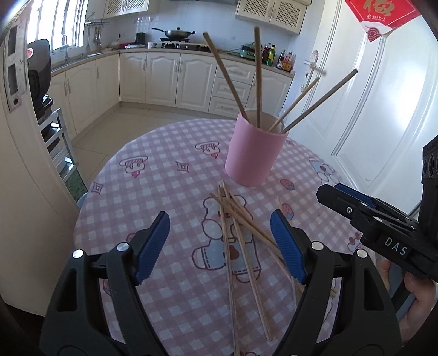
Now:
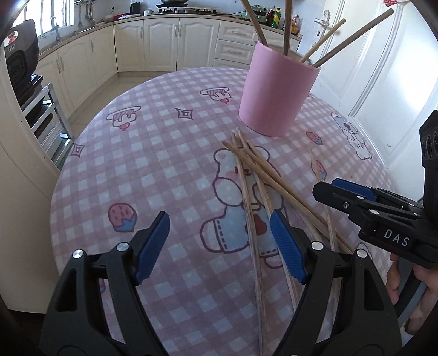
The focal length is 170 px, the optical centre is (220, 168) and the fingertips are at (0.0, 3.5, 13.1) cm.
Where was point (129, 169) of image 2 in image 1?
[141, 209]
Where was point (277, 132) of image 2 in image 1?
[254, 183]
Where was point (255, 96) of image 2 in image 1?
[236, 157]
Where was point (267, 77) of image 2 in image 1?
[245, 143]
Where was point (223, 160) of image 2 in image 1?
[210, 206]
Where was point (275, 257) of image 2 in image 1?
[244, 274]
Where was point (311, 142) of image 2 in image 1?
[284, 188]
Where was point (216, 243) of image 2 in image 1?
[202, 263]
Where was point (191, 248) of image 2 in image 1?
[185, 265]
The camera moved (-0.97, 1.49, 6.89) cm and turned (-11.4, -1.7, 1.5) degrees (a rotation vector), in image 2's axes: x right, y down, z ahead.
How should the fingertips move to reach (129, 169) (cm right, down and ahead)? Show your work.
Match in image 1: (141, 209)
Lens distortion: large, but it has little effect on this depth
Without the rotation = (141, 209) rotated by (11.4, 1.7, -1.5) degrees = (150, 176)
Disparity in x = 150 - 129 = 21 px
Pixels from centre = 150 - 220 = -70 px
Depth = (focal length * move right - pixels from centre * move ahead) / disparity = (170 * (-0.97) - (-70) * 6.89) / 21 = (-164.9 - (-482.3)) / 21 = 317.4 / 21 = 15.1 cm
Right of the camera ~ -9.1 cm
Down from the camera ~ 0.1 cm
Offset = (right, down, depth) - fingertips = (-9.1, 0.1, 15.1) - (0.0, 3.5, 13.1) = (-9.1, -3.4, 2.0) cm
Would closing now pinch that exact spot? no
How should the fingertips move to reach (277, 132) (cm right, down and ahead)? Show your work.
Match in image 1: (254, 183)
Lens distortion: too large to triangulate
Depth ~ 21.2 cm
Right of the camera ~ 7.5 cm
Down from the camera ~ -4.8 cm
Offset = (right, down, depth) - fingertips = (7.5, -4.8, 21.2) - (0.0, 3.5, 13.1) = (7.5, -8.3, 8.1) cm
Would closing now pinch that exact spot? no
